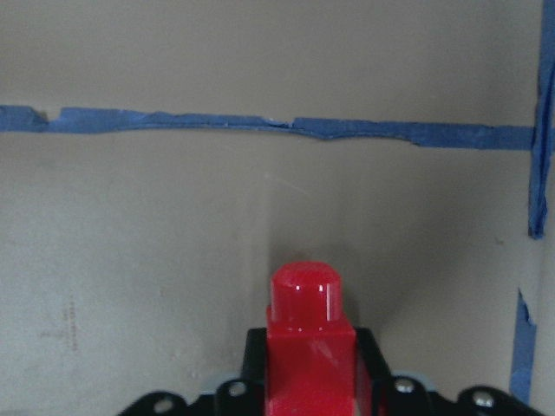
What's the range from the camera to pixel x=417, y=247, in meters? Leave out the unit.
0.172

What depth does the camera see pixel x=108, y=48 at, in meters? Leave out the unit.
0.155

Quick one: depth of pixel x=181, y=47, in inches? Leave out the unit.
6.2

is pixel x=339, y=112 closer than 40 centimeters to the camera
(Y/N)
Y

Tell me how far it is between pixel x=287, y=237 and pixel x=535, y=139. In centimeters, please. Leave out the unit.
11.3

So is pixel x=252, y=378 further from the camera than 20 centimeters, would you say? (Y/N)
N

